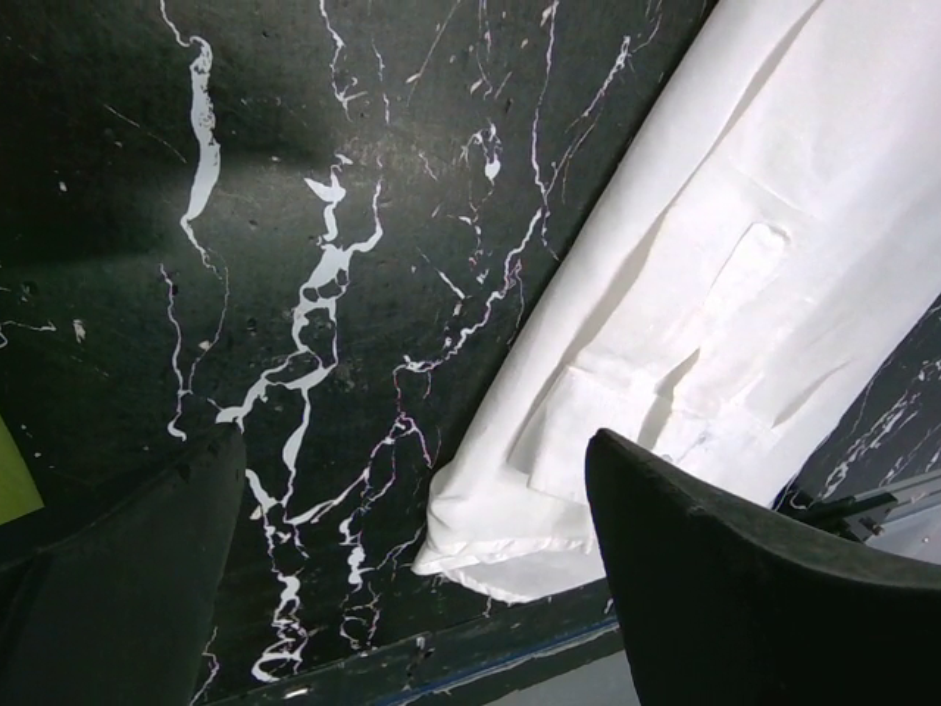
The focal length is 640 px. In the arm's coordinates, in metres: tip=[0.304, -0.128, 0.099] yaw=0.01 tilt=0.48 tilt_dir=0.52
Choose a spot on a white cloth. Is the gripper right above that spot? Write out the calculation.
White cloth: at (843, 147)
Spot straight below the gripper: (312, 275)
Offset right in the picture ≈ 0.223 m
Offset up in the picture ≈ 0.018 m
Picture right, in the arm's axes = (cos(yaw), sin(yaw)) = (cos(0.01), sin(0.01)) = (1.000, 0.010)
Picture up, in the arm's axes = (-sin(yaw), cos(yaw)) = (-0.010, 1.000)
Move = offset right × picture right + offset up × picture up = 0.223 × (1.000, 0.010) + 0.018 × (-0.010, 1.000) = (0.223, 0.020) m
New position = tip + move = (0.304, -0.128) + (0.223, 0.020) = (0.527, -0.108) m
Distance to move = √(0.223² + 0.020²) = 0.224 m
Lined up (within 0.02 m)? 0.224 ≥ 0.02, so no
